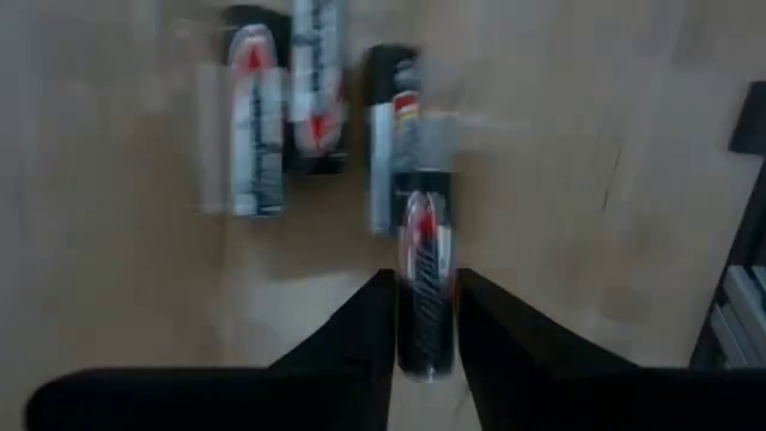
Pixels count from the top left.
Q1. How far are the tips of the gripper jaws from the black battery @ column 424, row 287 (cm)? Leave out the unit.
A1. 1.7

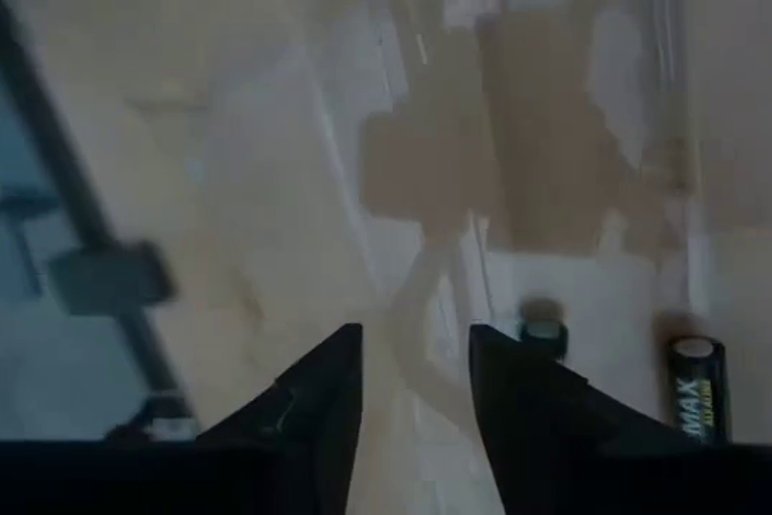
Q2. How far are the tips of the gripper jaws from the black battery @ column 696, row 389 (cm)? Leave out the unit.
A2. 8.2

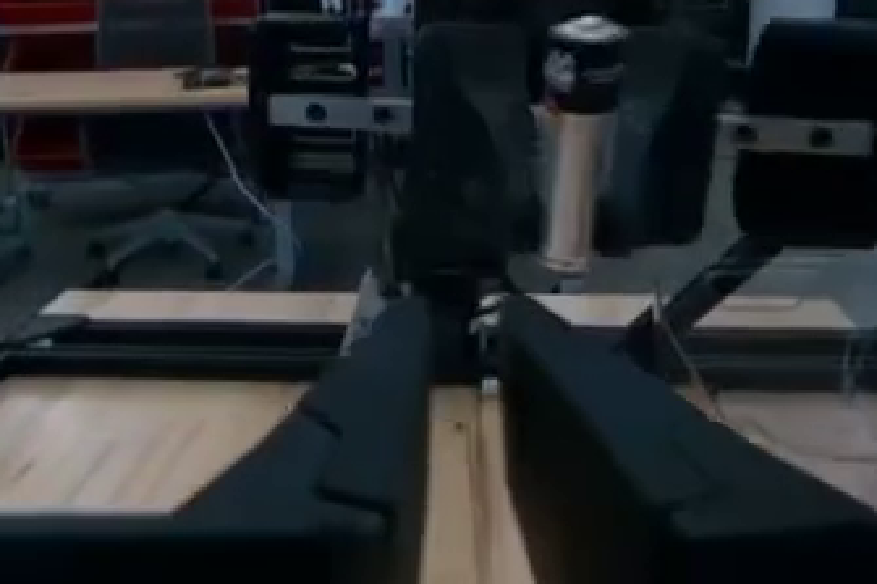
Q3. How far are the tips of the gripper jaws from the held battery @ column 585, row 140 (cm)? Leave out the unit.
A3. 7.1

